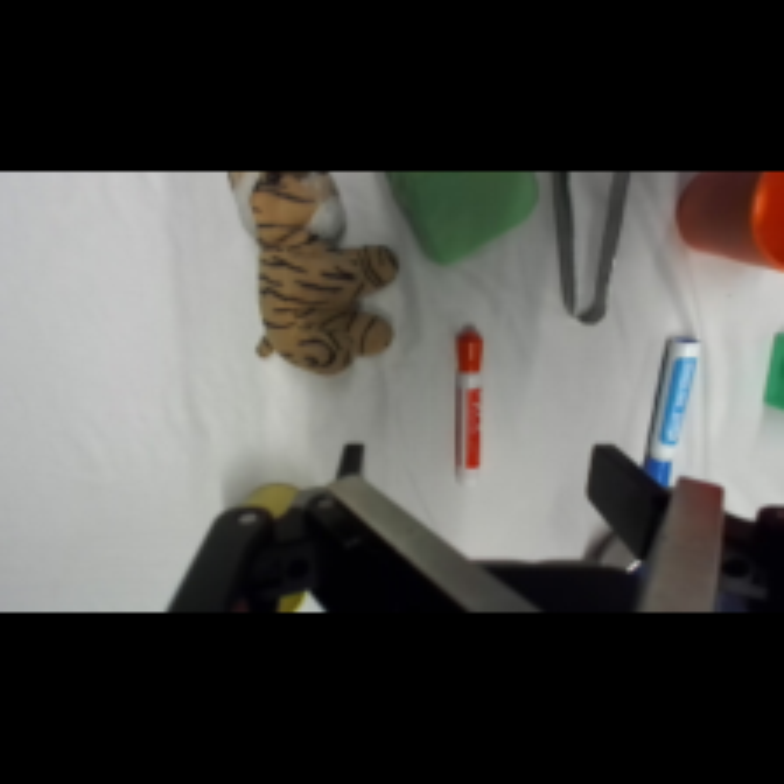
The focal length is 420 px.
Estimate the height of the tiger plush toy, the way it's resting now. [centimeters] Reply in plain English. I'd say 7.5 cm.
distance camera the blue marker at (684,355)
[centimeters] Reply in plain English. Approximately 30.8 cm.
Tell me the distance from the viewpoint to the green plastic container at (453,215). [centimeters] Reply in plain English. The camera is 26.3 cm from the green plastic container at (453,215).
